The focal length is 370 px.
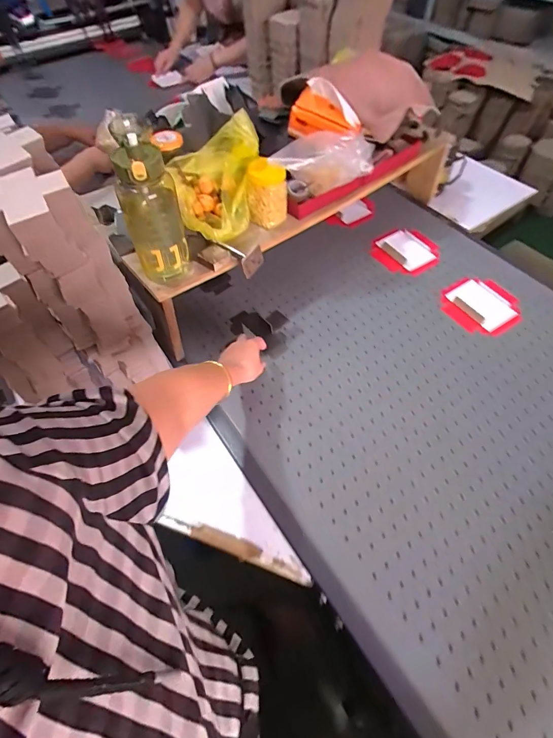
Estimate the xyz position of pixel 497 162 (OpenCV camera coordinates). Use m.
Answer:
(1.283, -1.198, 2.157)

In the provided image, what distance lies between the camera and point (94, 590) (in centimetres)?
18.8

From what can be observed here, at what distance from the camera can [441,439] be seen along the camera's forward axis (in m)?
0.681

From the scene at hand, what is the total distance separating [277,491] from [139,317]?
39.4 centimetres

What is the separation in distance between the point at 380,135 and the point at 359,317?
0.385 metres

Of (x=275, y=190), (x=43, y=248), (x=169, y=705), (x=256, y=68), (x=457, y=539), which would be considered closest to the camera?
(x=169, y=705)

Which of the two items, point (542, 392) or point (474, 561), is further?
point (542, 392)

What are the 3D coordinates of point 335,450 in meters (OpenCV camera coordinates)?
(0.107, 0.149, 0.680)

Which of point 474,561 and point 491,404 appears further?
point 491,404

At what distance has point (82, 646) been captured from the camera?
0.171 metres

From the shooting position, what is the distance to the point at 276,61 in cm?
132.5

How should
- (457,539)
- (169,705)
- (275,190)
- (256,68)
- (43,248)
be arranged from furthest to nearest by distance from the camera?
(256,68) → (275,190) → (457,539) → (43,248) → (169,705)

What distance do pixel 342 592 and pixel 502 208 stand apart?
112.3 centimetres

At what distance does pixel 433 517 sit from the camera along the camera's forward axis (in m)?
0.607

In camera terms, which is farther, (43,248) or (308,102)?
(308,102)

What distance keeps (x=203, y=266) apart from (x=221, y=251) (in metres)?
0.046

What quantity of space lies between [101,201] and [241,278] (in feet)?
1.152

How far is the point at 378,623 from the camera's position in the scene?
0.537 metres

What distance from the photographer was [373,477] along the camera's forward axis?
645 millimetres

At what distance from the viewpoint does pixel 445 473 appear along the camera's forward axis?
25.41 inches

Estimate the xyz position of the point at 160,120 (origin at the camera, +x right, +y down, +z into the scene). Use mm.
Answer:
(-268, -575, 859)

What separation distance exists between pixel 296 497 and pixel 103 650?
47.2 centimetres

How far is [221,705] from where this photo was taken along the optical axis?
0.832 ft
